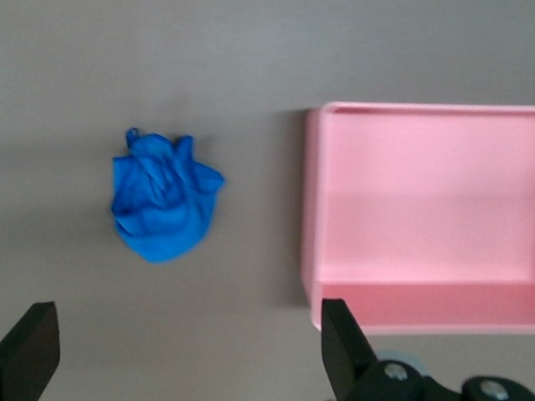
<question>Tell me the sideways distance I'd have to cover to line up with the blue cloth at x=164, y=201. (in centimeters)</question>
<answer>Maybe 4.8 cm left.</answer>
<question>if the hand moves 18 cm straight ahead, does it still fall short of the blue cloth at x=164, y=201</question>
<answer>Yes</answer>
